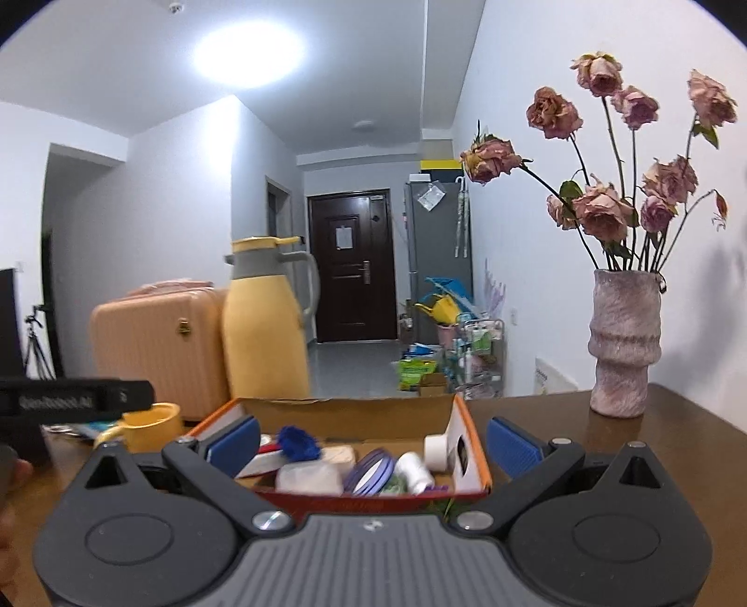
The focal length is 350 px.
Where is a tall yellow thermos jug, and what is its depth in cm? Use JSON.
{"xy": [263, 317], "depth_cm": 51.5}
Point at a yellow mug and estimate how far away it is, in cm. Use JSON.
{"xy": [146, 431], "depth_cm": 37.3}
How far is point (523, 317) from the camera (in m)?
1.672
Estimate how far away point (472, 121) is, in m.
2.211
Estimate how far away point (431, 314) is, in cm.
279.3
